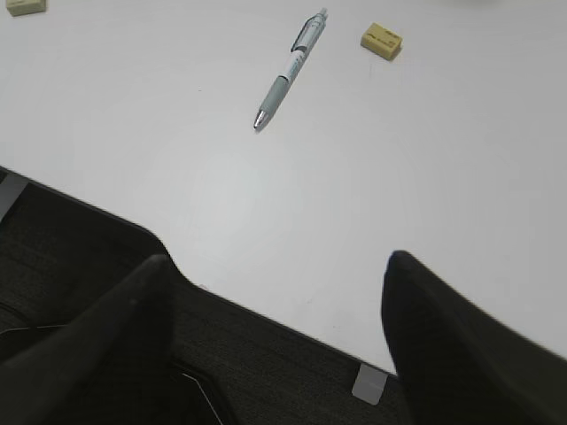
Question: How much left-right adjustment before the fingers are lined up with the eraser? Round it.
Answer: Right 10 centimetres

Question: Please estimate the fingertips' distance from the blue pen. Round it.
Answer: 29 centimetres

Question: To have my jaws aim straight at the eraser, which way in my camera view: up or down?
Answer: Up

